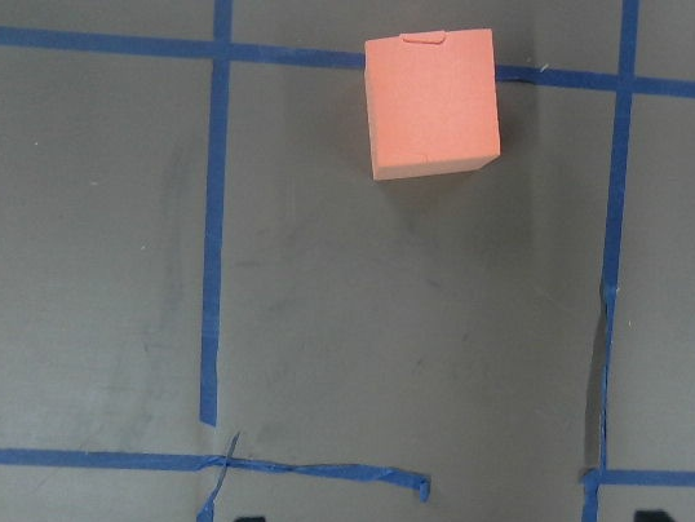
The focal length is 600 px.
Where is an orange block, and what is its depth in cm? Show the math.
Position in the image: (429, 80)
Endpoints: (368, 108), (495, 98)
Size in pixels = sqrt((495 - 368)^2 + (108 - 98)^2) = 127 px
Real size: about 6.3 cm
Distance from the camera = focal length * real size / size in pixels = 600 * 6.3 / 127 = 29.8 cm
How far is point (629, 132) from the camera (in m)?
0.36
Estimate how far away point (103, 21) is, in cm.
33.2
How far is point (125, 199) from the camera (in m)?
0.34
